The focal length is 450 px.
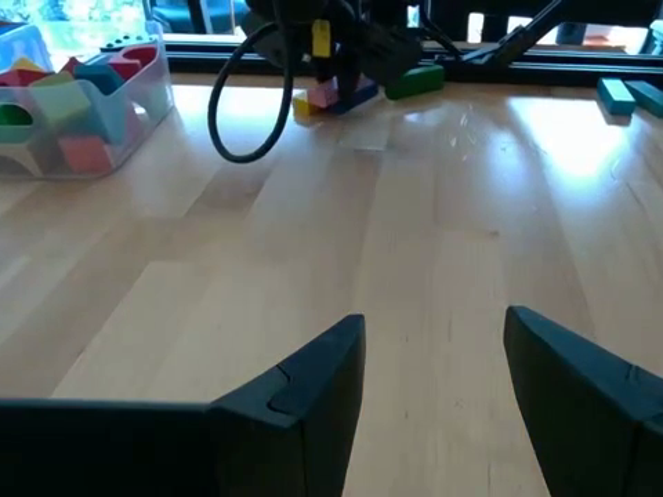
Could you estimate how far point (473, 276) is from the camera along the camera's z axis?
0.280m

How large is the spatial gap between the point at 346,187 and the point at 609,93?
0.330m

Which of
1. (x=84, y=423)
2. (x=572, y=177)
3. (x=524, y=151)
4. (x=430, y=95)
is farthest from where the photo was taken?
(x=430, y=95)

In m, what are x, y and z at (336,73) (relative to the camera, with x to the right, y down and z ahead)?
(0.006, -0.173, 0.444)

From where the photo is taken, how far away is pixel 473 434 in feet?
0.658

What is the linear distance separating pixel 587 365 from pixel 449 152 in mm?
361

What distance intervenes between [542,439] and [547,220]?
0.899 ft

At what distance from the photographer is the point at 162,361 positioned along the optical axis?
9.82 inches

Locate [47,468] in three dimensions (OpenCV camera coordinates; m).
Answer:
(-0.023, 0.018, 0.039)

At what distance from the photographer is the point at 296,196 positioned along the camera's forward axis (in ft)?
1.200

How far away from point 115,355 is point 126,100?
10.34 inches

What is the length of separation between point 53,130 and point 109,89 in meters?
0.062

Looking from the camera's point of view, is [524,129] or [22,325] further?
[524,129]

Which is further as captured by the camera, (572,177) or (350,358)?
(572,177)

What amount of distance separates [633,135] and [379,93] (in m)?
0.276

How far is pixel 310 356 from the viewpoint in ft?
0.251

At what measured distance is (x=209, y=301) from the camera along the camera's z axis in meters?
0.281

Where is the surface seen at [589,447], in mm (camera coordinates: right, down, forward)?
(40, 31, 65)

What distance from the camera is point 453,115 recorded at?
470 mm

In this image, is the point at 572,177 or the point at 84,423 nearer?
the point at 84,423

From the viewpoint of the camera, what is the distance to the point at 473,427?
0.666ft

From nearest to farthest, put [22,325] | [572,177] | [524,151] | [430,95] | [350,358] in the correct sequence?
[350,358] → [22,325] → [572,177] → [524,151] → [430,95]

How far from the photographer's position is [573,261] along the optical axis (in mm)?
283
